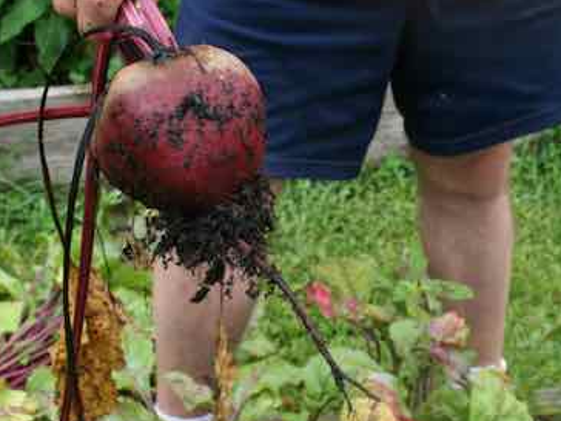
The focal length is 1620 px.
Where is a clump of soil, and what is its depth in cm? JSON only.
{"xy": [216, 238], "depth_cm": 124.1}
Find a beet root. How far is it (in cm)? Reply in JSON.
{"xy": [182, 130], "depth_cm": 118.9}
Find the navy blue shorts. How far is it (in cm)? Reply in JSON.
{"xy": [396, 43], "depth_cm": 172.7}
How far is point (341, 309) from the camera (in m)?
1.78
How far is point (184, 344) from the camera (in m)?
1.79
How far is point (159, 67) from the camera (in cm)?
119.0
